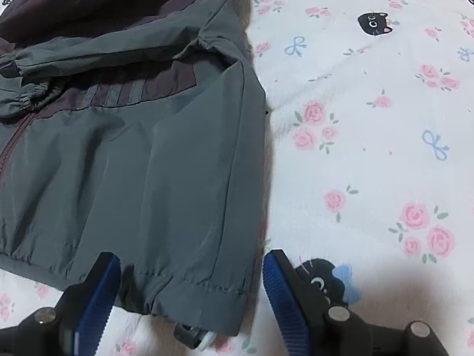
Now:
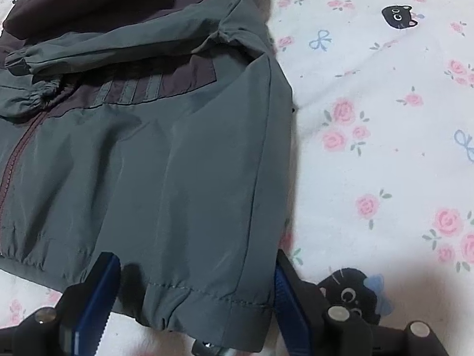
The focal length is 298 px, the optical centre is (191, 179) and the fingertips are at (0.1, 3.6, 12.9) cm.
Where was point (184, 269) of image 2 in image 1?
[166, 257]
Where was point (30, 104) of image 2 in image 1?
[19, 105]
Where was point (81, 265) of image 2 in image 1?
[67, 257]
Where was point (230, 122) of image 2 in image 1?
[206, 123]
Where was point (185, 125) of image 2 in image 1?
[166, 126]
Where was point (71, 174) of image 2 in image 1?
[59, 171]
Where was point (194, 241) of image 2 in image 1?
[172, 232]
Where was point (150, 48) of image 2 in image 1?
[134, 54]
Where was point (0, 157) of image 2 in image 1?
out of view
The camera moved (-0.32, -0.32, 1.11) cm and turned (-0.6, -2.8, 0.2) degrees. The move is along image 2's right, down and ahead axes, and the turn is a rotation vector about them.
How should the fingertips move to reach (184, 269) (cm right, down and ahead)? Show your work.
Match in image 1: (166, 257)
Lens distortion: small
With the camera's turn undone = (166, 257) rotated by (0.6, 2.8, -0.2) degrees = (181, 254)
Parallax in y = 254 − 269 = -15 px
Pixels from centre = 254 − 179 = 75 px
Depth = (focal length × move down − pixels from centre × move ahead) / parallax = (298 × (-0.32) − 75 × 1.11) / (-15) = (-95.36 − 83.25) / (-15) = -178.61 / (-15) = 11.9 cm
Right of the camera = (x − centre x) × depth / focal length = (184 − 191) × 11.9 / 298 = -0.3 cm
Down from the camera = (y − centre y) × depth / focal length = (269 − 179) × 11.9 / 298 = 3.6 cm
From the fingertips = (right, down, depth) − fingertips = (-0.3, 3.6, 11.9) − (0.1, 3.6, 12.9) = (-0.4, 0.0, -1.0) cm
Would the fingertips close on that exact spot? yes
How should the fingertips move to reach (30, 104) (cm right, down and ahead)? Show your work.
Match in image 1: (19, 105)
Lens distortion: too large to triangulate
Depth ≈ 21.2 cm
Right of the camera ≈ -13.2 cm
Down from the camera ≈ -6.1 cm
From the fingertips = (right, down, depth) − fingertips = (-13.2, -6.1, 21.2) − (0.1, 3.6, 12.9) = (-13.3, -9.7, 8.3) cm
Would the fingertips close on that exact spot? no
